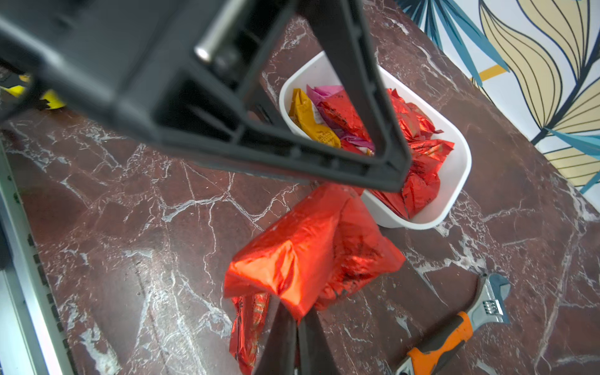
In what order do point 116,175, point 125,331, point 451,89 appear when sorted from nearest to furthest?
point 125,331
point 116,175
point 451,89

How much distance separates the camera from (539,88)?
0.385m

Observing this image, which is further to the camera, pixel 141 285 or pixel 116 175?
pixel 116 175

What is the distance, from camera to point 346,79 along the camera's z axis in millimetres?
70

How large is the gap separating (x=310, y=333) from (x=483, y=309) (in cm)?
32.7

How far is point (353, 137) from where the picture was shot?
0.891ft

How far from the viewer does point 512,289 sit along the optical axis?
0.305 meters

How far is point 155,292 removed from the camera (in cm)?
23.3

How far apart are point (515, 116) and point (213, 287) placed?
1.962ft

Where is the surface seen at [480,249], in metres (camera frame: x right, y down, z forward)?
(0.262, 0.084, 0.317)

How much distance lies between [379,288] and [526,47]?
459mm

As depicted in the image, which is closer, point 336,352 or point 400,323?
point 336,352

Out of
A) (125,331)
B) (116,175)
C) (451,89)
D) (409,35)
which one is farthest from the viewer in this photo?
(409,35)

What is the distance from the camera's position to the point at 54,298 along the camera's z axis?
216mm

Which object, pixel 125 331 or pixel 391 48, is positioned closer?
pixel 125 331

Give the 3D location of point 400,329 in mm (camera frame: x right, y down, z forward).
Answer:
(123, 162, 264)

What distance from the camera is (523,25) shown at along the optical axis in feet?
1.193

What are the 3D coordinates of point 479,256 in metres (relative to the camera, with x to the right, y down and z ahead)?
(0.257, 0.092, 0.313)

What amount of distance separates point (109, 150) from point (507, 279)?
21.88 inches

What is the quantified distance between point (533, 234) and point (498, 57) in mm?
302

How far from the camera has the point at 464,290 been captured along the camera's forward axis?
293mm

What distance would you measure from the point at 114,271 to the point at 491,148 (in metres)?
0.585

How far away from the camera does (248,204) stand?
0.280m
